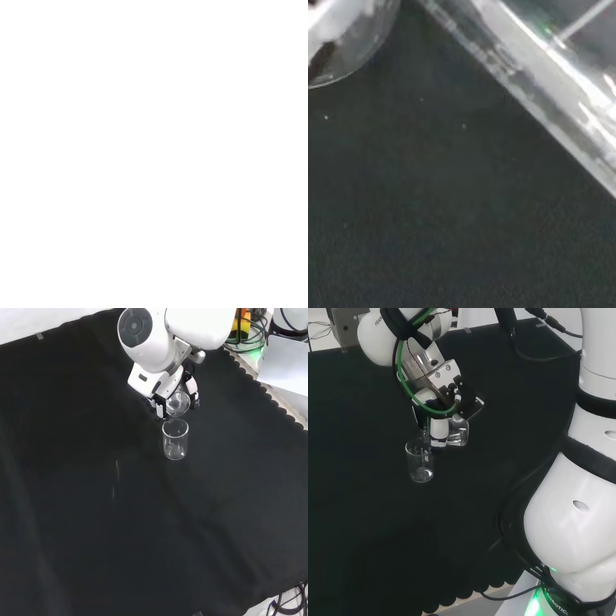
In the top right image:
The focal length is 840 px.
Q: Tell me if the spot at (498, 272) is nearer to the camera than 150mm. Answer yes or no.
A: no
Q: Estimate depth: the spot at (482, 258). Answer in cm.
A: 23.4cm
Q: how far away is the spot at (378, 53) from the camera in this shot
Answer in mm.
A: 245mm
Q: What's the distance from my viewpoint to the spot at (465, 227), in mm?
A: 236mm
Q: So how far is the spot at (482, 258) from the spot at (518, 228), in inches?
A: 0.5in
